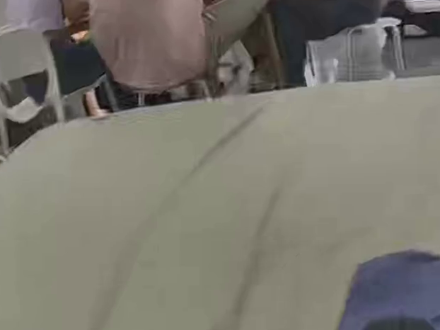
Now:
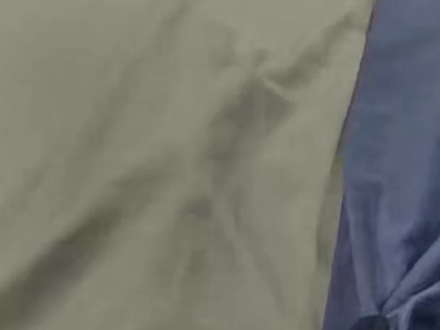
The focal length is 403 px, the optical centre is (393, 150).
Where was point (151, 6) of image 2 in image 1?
[82, 307]
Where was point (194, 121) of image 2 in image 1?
out of view
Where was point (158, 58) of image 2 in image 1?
out of view
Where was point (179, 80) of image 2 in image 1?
out of view
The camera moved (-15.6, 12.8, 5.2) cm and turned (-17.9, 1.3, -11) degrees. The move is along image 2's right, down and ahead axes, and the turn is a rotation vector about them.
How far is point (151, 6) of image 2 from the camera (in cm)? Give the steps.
In image 1: (82, 307)
Lens distortion: too large to triangulate
Depth: about 31.4 cm
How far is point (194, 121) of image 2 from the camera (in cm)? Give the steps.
In image 1: out of view, so can't triangulate
Depth: about 21.4 cm
